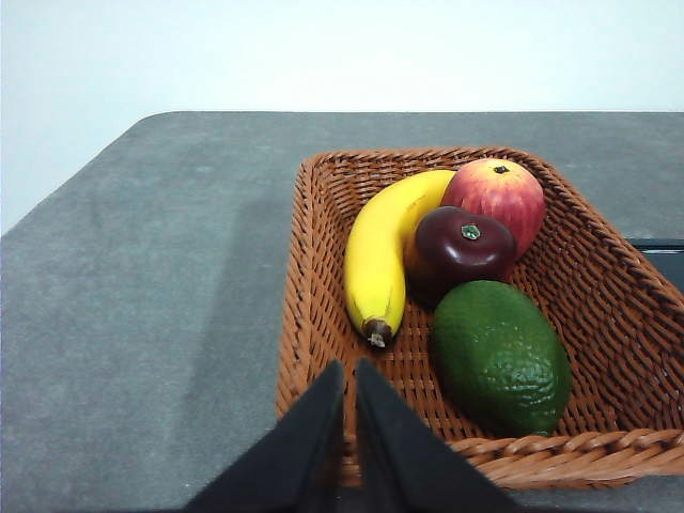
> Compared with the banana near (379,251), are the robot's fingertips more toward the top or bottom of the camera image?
bottom
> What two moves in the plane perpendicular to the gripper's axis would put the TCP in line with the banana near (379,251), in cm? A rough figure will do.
right 2 centimetres, down 3 centimetres
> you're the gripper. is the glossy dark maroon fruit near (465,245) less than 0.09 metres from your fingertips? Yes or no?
no
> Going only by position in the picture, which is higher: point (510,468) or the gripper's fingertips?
the gripper's fingertips
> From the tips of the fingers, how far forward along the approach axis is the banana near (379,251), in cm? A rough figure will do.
approx. 17 centimetres
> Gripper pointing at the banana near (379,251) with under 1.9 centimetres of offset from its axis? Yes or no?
no
